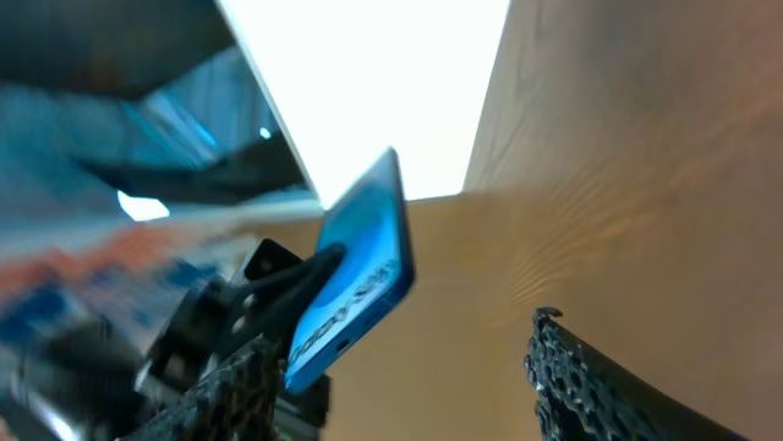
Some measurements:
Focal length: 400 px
Does the extended centerline of the gripper come within 10 mm of the phone?

No.

Is the phone beyond where the jaws end up after a 30 mm advance along their pointing direction?

Yes.

